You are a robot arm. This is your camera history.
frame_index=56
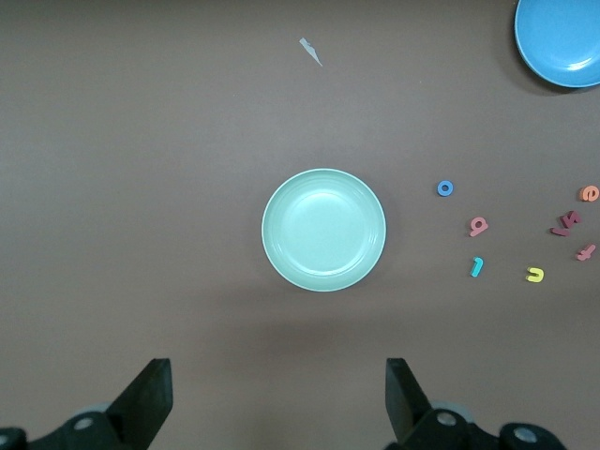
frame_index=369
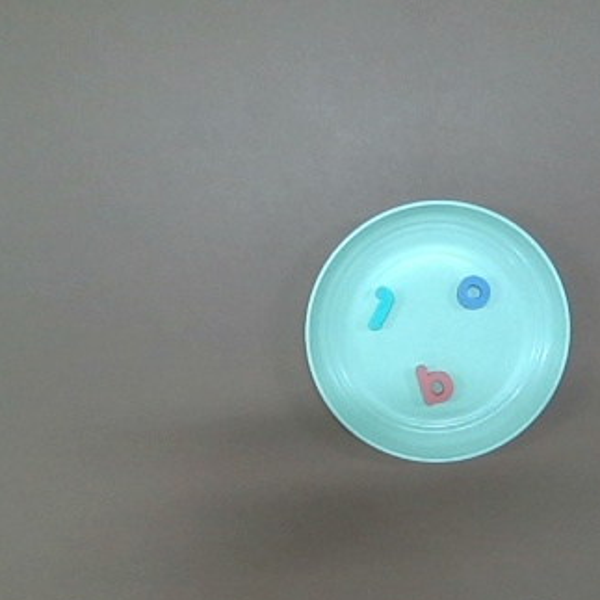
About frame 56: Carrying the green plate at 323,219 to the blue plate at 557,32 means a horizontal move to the right in the frame.
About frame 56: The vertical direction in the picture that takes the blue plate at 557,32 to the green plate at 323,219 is down.
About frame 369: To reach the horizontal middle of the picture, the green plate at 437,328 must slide left.
